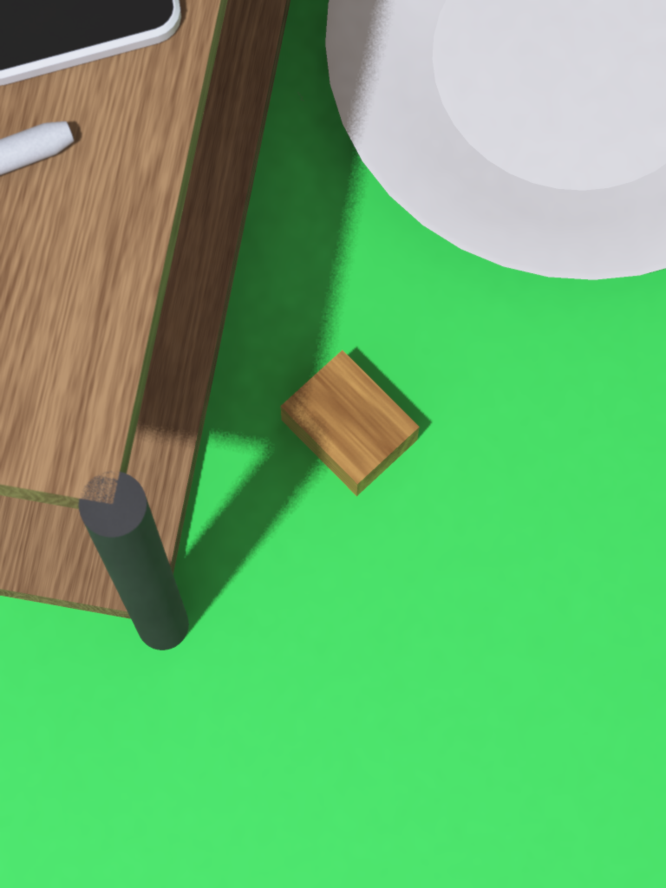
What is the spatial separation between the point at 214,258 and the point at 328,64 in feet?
0.332

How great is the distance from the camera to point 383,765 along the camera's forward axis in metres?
0.844

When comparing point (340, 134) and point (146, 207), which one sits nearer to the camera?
point (146, 207)

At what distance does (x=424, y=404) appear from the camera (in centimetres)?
88.5

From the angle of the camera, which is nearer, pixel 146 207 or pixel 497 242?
pixel 146 207

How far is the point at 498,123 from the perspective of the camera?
36.04 inches

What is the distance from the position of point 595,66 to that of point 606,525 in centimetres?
21.0

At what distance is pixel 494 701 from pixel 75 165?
0.300 metres

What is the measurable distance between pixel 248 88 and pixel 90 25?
0.221 meters

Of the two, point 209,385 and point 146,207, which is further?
point 209,385

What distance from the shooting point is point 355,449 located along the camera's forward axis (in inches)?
33.76

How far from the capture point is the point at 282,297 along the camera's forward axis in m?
0.898

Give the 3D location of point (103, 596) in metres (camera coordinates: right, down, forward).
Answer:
(-0.094, 0.062, 0.846)

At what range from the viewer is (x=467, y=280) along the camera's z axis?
900mm

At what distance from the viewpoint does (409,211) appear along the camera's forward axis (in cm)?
88.6

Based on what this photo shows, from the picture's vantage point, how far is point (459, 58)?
3.031 feet

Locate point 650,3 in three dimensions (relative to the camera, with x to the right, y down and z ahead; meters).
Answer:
(0.143, -0.199, 0.931)
